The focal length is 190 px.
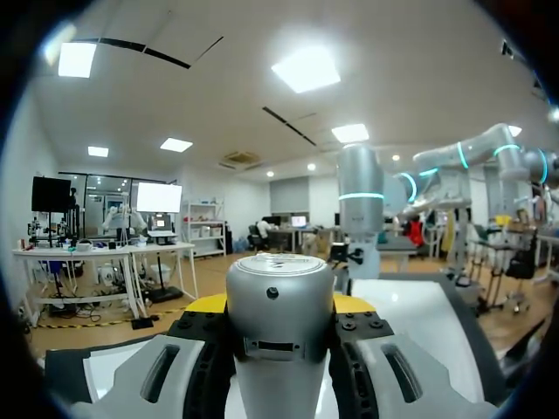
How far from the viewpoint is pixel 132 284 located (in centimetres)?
145.4

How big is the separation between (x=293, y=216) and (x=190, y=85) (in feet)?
14.78

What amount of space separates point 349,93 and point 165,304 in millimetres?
3586

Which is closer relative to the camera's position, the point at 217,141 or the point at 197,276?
the point at 197,276

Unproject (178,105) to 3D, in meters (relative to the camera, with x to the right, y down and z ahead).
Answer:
(-1.517, -1.598, 2.001)

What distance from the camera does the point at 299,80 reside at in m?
1.69

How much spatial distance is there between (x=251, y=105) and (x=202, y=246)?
3.81 meters

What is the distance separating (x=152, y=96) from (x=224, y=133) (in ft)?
5.35

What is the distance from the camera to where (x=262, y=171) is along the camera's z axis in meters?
5.33

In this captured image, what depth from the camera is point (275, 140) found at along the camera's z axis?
355.9 centimetres

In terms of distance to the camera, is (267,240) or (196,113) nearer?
(196,113)

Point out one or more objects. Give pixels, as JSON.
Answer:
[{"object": "probe", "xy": [280, 273]}]

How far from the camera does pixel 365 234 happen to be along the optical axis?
0.34m

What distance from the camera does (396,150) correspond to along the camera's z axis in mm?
3423

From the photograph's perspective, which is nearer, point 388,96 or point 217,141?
point 388,96

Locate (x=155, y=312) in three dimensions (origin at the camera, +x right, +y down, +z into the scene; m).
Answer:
(-1.443, 1.081, 1.492)

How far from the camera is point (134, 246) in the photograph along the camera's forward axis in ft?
4.89

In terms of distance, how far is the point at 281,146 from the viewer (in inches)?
150.89
